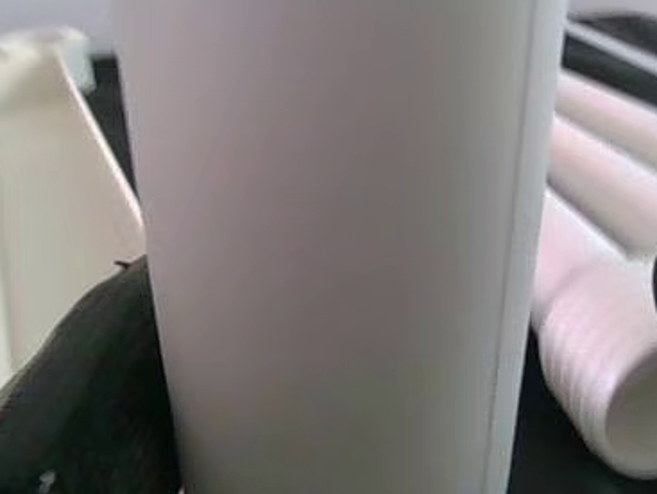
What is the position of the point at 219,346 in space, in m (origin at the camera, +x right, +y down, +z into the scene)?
(-0.009, 0.009, 0.066)

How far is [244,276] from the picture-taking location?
6.1 centimetres

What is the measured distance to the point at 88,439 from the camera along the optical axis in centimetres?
6.5

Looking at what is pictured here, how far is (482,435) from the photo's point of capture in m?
0.073

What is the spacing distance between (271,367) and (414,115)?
0.083ft

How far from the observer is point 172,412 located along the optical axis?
75 millimetres

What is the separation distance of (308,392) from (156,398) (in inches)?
0.66

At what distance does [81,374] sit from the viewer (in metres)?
0.068

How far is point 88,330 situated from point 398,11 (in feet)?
0.142

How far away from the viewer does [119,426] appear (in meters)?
0.068

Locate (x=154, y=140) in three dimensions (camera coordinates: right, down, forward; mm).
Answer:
(-15, -9, 62)

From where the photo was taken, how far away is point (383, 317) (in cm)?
6.2

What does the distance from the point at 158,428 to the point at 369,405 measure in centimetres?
2.2

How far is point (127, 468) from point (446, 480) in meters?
0.030

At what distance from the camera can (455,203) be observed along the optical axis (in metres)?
0.059

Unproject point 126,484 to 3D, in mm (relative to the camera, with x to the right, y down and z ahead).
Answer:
(-18, 21, 68)

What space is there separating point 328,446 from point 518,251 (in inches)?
0.98

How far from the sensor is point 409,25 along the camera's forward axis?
5.2 cm
